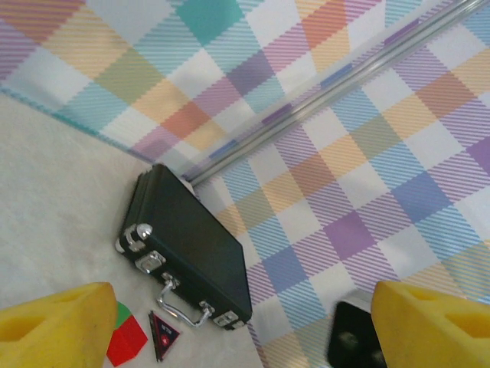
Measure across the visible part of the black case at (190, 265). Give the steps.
Real size ≈ 30.6 cm
Opposite edges: (131, 201), (245, 324)
Size in pixels = √((245 − 131)² + (324 − 201)²) = 168 px
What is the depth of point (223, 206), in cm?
85.0
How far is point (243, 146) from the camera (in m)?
0.84
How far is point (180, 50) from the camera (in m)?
0.52
